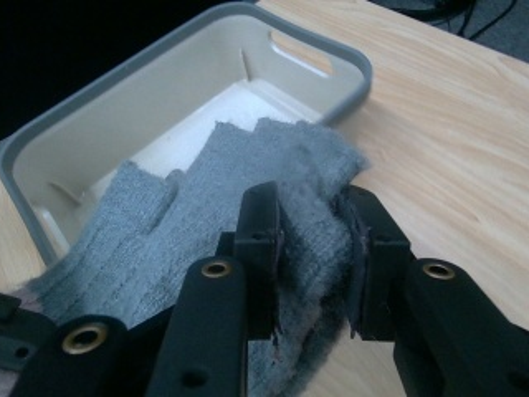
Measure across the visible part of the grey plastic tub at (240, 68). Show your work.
True span: about 27.5 cm
Edge pixels: (10, 196), (326, 39)
Apparent span = sqrt((326 - 10)^2 + (196 - 39)^2) = 353 px
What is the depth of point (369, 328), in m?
0.080
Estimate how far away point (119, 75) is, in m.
0.326
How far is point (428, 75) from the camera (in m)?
0.380
